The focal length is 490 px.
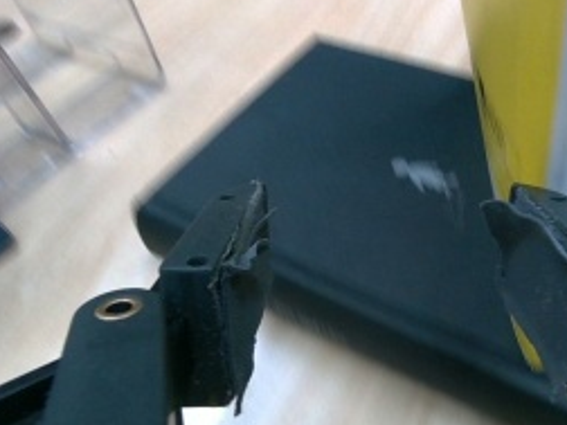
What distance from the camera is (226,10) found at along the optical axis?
0.413m

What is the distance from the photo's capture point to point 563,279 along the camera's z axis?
78 millimetres

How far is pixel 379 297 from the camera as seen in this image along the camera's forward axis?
165 mm

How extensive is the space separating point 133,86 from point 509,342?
0.979ft

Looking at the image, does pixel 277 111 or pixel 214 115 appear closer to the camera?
pixel 277 111

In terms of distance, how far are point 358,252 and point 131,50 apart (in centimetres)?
24.2

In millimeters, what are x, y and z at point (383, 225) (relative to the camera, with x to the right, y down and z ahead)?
(39, 5, 185)

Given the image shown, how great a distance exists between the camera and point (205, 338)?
81 millimetres

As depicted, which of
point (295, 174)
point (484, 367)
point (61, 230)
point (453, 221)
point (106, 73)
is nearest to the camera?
point (484, 367)

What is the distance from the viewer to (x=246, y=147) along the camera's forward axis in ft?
0.756

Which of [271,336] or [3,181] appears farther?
[3,181]

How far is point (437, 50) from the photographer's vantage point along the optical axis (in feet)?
1.073

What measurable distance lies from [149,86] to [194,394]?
0.981 feet

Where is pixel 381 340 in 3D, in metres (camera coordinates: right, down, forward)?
(0.034, 0.045, 0.166)

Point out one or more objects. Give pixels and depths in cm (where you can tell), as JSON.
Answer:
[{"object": "yellow book", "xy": [525, 66]}, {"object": "black book", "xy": [363, 201], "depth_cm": 19.6}]

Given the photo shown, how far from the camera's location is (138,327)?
2.82 inches

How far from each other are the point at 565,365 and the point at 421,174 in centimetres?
12.9

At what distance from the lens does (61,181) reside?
302mm
